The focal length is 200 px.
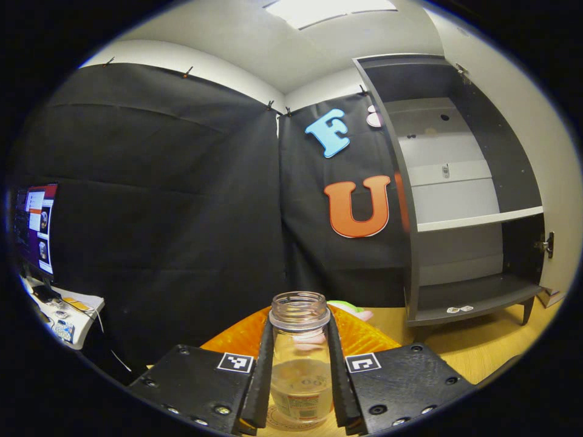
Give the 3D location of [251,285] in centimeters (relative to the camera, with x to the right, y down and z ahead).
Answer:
(-17.3, 32.2, 77.0)

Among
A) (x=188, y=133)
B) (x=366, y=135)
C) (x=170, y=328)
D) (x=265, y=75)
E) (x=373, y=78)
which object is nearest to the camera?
(x=373, y=78)

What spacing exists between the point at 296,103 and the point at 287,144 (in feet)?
3.286

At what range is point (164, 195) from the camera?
60.5cm

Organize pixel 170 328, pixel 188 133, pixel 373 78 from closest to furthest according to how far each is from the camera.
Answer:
pixel 373 78, pixel 170 328, pixel 188 133

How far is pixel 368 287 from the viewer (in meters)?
0.681

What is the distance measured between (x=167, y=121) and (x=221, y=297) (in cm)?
84.6

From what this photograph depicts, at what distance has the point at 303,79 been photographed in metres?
1.526

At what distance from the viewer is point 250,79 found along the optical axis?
1.371 meters

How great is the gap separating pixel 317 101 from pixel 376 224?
1.421 m

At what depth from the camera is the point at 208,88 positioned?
2.283 feet

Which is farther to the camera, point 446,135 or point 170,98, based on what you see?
point 170,98

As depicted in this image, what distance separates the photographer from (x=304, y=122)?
1.008 m

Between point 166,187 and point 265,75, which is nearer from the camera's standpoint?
point 166,187

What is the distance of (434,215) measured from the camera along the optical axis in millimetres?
477

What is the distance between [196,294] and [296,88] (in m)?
2.168

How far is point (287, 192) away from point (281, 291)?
0.539 metres

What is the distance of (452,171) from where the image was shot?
44.5cm

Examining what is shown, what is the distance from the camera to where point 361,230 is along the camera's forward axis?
738 millimetres

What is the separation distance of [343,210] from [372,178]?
0.198 metres

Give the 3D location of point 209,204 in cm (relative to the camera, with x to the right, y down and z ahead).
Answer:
(-33.0, -6.2, 72.8)

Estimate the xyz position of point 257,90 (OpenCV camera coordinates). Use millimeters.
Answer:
(-341, -1356, 1424)

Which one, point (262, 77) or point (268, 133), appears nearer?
point (268, 133)
